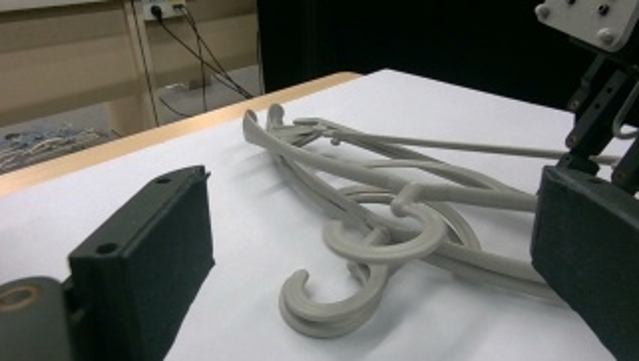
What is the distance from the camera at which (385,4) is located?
47.88 inches

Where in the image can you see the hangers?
(383,220)

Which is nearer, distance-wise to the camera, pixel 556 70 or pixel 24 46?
pixel 556 70

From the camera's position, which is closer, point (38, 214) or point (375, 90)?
point (38, 214)

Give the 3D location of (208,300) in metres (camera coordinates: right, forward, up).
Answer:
(-0.071, 0.282, -0.076)

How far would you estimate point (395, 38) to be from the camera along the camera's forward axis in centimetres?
123.3

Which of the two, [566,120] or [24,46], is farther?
[24,46]

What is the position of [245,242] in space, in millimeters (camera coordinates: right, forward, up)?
(-55, 331, -46)

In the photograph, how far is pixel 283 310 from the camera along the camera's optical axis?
0.27 meters

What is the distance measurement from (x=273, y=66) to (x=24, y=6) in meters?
0.75

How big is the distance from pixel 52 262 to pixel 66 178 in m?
0.13

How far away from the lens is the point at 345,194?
0.34 metres

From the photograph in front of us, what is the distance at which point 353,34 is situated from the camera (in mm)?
1366

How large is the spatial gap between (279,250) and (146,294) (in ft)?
0.82

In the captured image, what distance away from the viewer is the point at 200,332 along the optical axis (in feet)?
0.85

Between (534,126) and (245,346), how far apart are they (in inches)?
16.09

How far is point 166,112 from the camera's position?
2070 mm

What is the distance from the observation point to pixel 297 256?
1.035 feet
